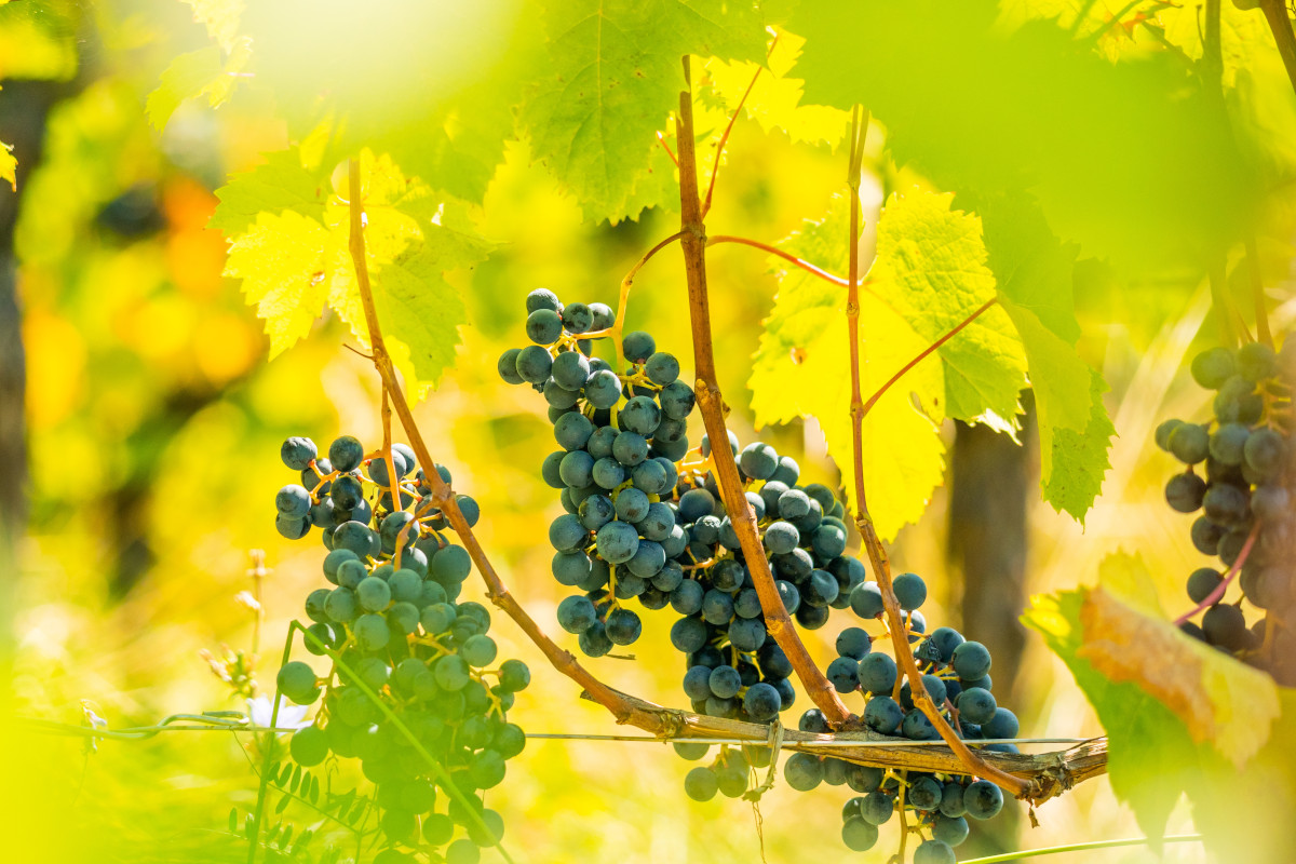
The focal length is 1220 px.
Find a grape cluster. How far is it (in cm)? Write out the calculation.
Location: (608, 466)
Opposite edges: (584, 305), (629, 644)
Span in pixels = sqrt((629 - 584)**2 + (644 - 305)**2) = 342 px
Physical span ~ 12.5 cm
Distance = focal length * physical span / span in pixels = 1220 * 12.5 / 342 = 44.6 cm
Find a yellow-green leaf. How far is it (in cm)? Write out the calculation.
Location: (824, 378)
Opposite edges: (785, 241), (918, 515)
Span in pixels = sqrt((918 - 785)**2 + (515 - 241)**2) = 305 px
Physical span ~ 13.0 cm
Distance = focal length * physical span / span in pixels = 1220 * 13.0 / 305 = 52.0 cm
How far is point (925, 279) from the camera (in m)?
0.501
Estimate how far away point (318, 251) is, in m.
0.496
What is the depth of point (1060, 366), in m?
0.425
